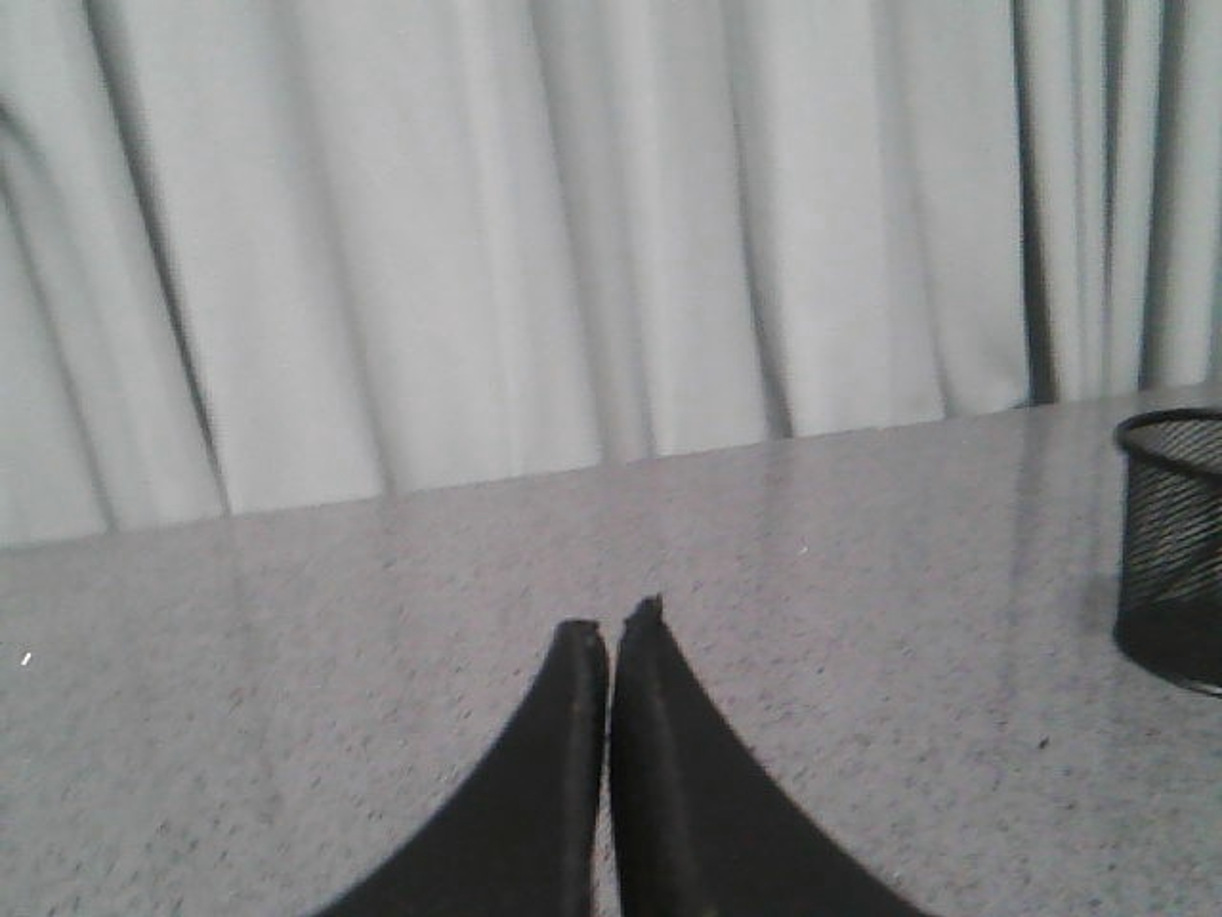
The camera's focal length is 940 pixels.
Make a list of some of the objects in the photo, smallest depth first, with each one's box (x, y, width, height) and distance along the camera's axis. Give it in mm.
- black mesh basket: [1115, 409, 107, 286], 382 mm
- white curtain: [0, 0, 1222, 543], 579 mm

